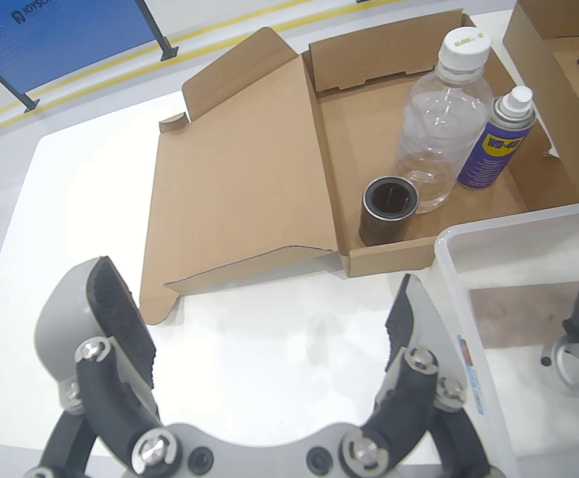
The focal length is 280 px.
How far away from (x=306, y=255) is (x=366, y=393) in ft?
0.494

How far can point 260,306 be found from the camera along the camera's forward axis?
1.085 ft

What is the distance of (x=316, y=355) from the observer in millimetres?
298

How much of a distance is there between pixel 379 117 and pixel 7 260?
0.669m

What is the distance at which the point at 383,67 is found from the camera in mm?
428

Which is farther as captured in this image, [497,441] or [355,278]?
[355,278]

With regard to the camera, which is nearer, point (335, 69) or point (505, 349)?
point (505, 349)

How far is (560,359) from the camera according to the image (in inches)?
9.02

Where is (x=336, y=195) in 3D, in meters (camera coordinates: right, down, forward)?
(0.058, -0.053, 0.364)

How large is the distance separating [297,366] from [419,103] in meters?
0.267

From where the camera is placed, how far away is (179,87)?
2.033m

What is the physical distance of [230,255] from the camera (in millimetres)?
325

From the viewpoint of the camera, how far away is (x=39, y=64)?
2.210 meters

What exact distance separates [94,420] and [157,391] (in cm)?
29.8

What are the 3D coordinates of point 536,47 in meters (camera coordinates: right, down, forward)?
(0.305, -0.237, 0.363)

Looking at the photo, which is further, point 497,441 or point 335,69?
point 335,69

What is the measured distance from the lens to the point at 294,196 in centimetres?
32.0
